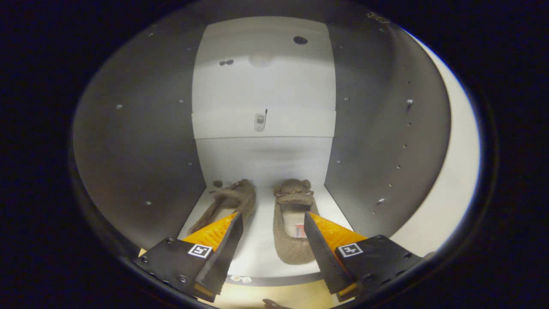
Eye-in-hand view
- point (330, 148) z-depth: 0.339 meters.
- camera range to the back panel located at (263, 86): 0.269 meters.
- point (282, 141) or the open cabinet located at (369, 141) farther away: Point (282, 141).
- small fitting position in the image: (260, 121)
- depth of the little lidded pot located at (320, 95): Not found.
